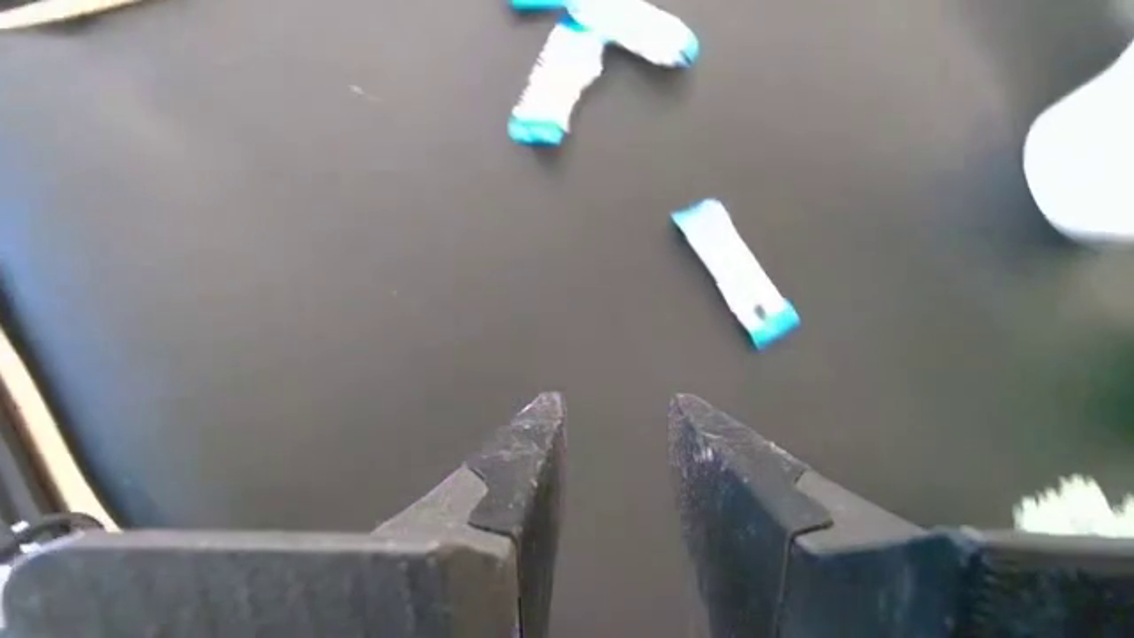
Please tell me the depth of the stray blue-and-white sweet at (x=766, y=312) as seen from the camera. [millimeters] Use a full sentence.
The stray blue-and-white sweet at (x=766, y=312) sits 370 millimeters from the camera.

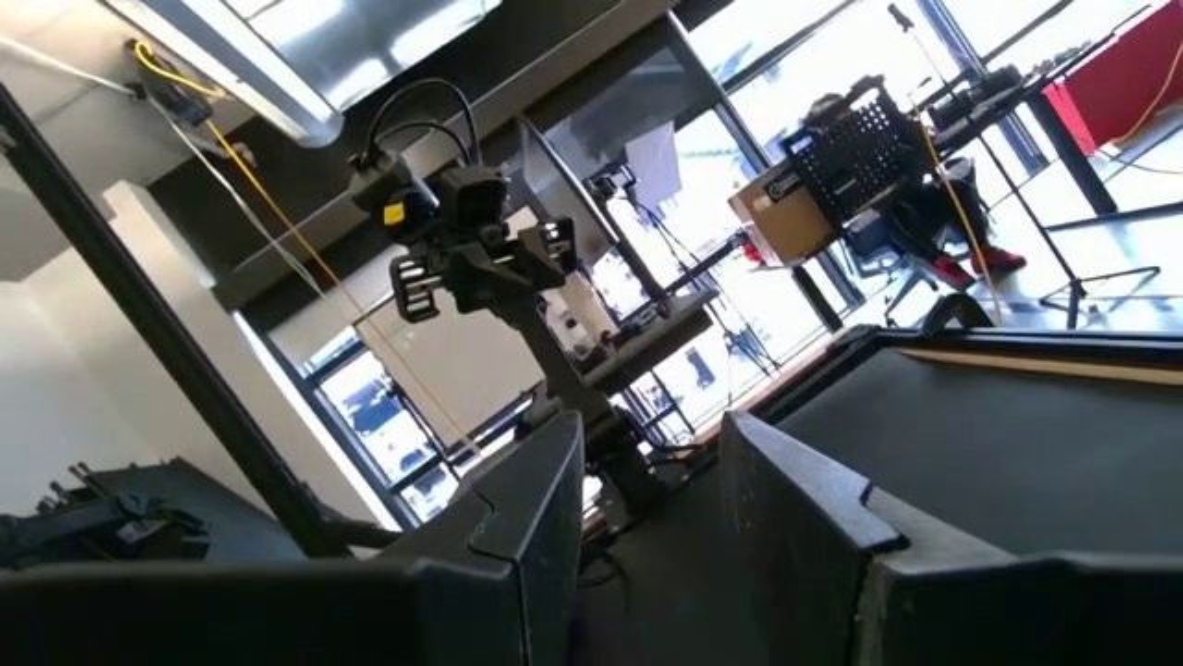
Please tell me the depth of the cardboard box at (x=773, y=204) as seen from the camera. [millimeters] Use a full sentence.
The cardboard box at (x=773, y=204) sits 2391 millimeters from the camera.

